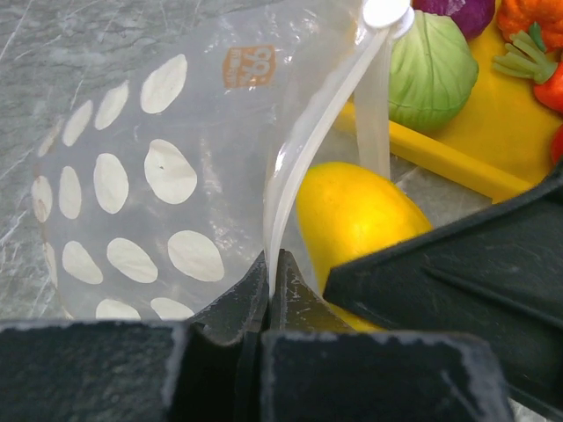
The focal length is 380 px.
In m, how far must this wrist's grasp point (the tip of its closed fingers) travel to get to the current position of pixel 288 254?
0.01

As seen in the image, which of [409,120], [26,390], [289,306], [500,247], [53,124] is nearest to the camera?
[26,390]

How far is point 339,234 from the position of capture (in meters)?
0.15

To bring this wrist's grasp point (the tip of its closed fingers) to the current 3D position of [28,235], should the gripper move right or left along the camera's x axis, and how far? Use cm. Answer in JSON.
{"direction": "left", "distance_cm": 21.3}

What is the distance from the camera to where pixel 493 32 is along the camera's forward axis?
388mm

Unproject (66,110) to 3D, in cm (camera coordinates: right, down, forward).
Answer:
(-19.4, -9.1, 34.8)

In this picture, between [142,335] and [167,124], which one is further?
[167,124]

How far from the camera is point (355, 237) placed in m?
0.14

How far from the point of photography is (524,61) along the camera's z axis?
14.03 inches

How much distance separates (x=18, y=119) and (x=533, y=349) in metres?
0.41

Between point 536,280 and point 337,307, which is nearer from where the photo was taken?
point 536,280

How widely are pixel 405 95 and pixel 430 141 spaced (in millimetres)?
42

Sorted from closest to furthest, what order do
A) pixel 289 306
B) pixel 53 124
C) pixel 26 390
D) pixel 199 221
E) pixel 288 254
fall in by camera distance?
pixel 26 390, pixel 289 306, pixel 288 254, pixel 199 221, pixel 53 124

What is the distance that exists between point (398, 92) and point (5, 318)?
36.5cm

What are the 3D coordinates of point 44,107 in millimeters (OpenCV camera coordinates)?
(-214, -93, 347)

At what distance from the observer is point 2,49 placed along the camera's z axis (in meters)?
0.35

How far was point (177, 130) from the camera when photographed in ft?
0.60

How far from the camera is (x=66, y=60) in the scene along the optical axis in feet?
1.17

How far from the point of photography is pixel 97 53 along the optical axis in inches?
14.19

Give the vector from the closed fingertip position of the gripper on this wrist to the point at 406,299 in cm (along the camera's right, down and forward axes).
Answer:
(4.3, 1.1, -2.4)

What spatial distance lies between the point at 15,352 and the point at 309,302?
6.6 centimetres

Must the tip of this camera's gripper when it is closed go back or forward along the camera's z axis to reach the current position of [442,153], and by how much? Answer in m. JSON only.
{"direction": "forward", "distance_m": 0.149}

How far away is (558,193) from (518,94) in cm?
34.0

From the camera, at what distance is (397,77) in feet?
0.96

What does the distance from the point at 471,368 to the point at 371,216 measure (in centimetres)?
11.7

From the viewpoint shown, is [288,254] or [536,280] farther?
[288,254]

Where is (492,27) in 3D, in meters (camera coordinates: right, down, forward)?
(0.221, -0.193, 0.388)
